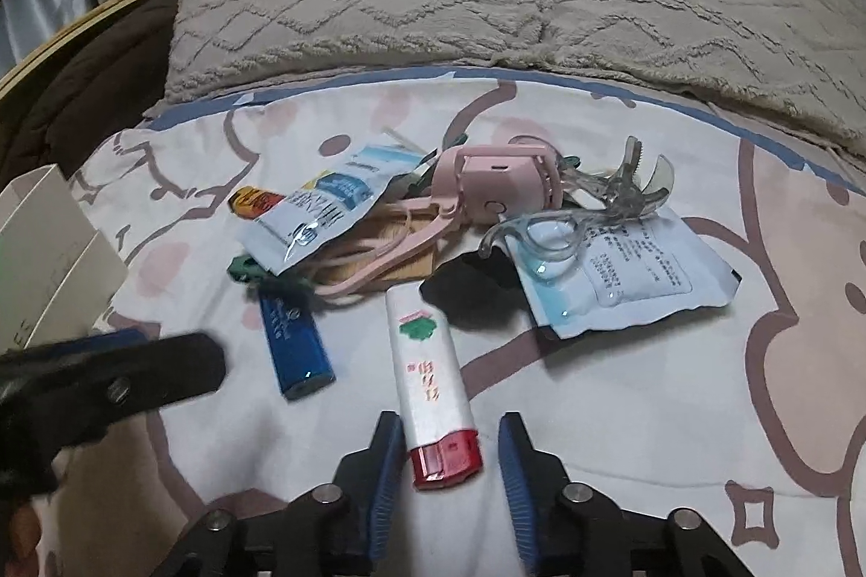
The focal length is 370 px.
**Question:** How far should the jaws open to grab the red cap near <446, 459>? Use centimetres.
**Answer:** approx. 2.1 centimetres

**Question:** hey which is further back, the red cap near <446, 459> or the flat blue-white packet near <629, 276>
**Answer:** the flat blue-white packet

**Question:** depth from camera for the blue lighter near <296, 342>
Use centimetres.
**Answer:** approx. 14.4 centimetres

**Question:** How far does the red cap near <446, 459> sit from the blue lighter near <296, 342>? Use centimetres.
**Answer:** approx. 7.9 centimetres

